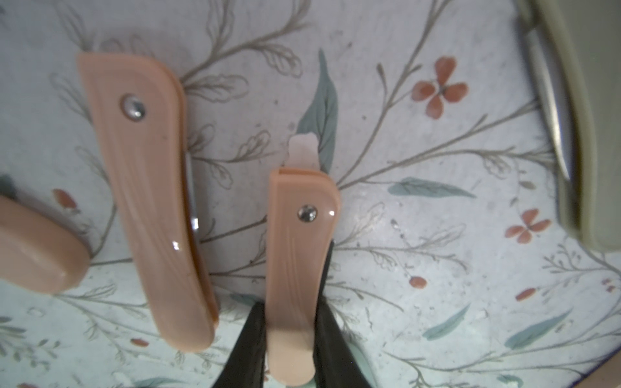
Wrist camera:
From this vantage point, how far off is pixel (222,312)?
0.092 m.
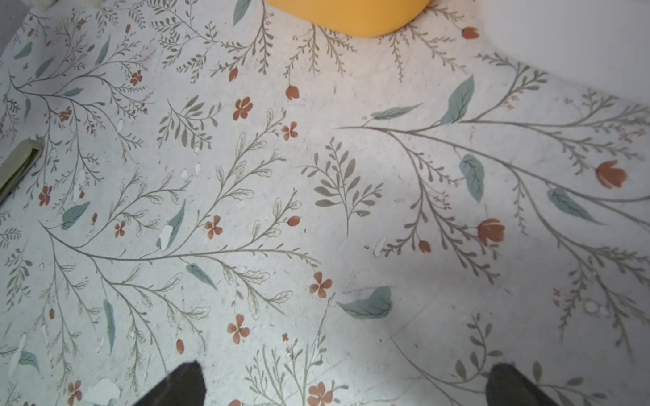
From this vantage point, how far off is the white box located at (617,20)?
0.092 m.
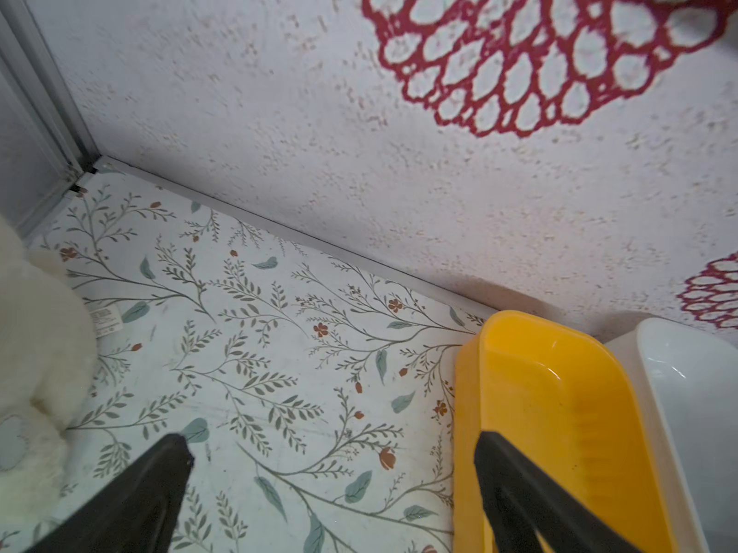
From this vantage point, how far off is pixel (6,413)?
0.158 m.
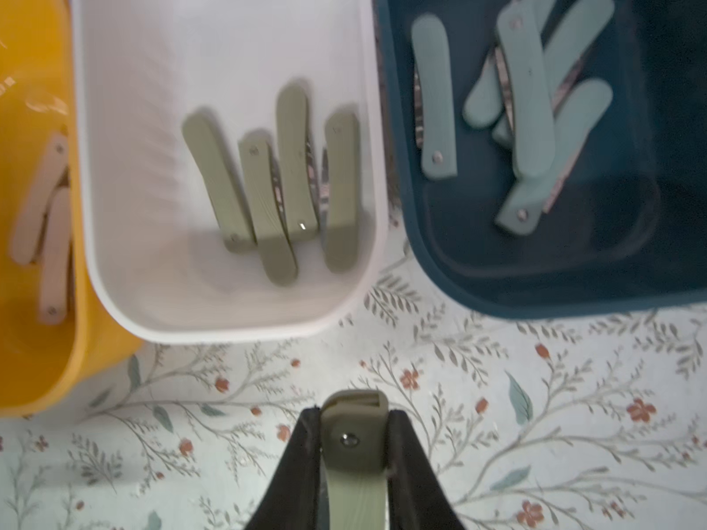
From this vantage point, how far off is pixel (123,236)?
0.176 m.
